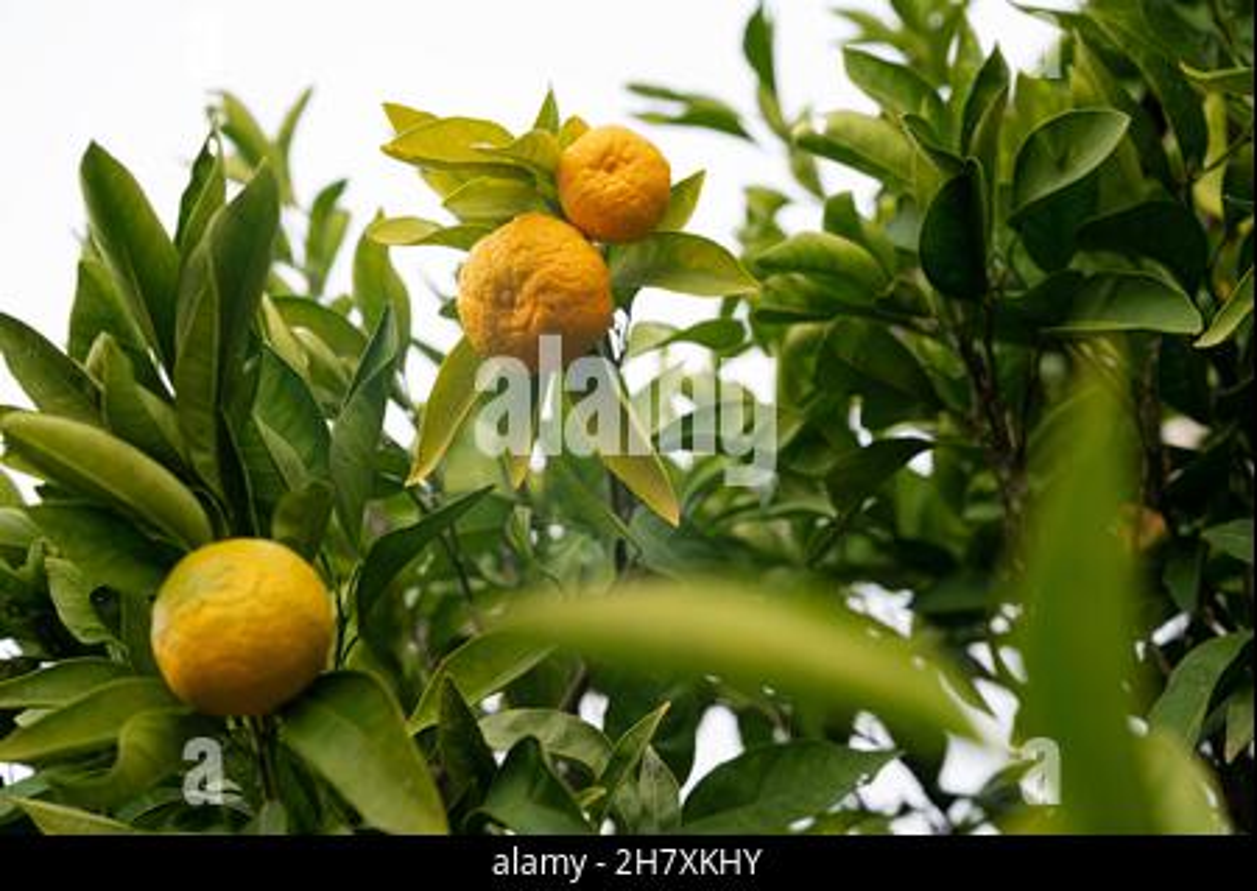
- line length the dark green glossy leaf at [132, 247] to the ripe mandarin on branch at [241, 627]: 16.2 cm
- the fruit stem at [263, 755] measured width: 0.5 cm
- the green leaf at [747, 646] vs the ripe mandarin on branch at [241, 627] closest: The green leaf
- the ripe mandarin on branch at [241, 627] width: 5.7 cm
